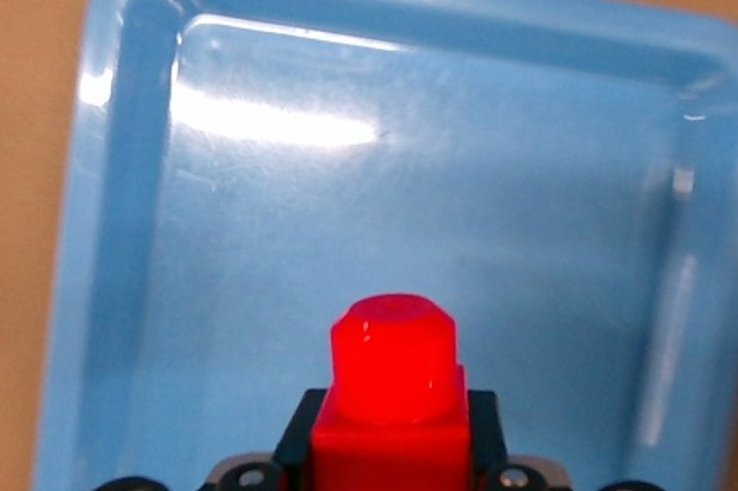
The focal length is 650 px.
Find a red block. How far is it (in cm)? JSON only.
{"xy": [390, 427], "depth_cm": 12.2}
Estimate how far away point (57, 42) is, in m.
0.275
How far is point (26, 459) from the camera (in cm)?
28.7
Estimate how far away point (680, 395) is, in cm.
26.9
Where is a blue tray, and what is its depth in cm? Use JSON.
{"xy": [311, 133], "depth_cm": 27.6}
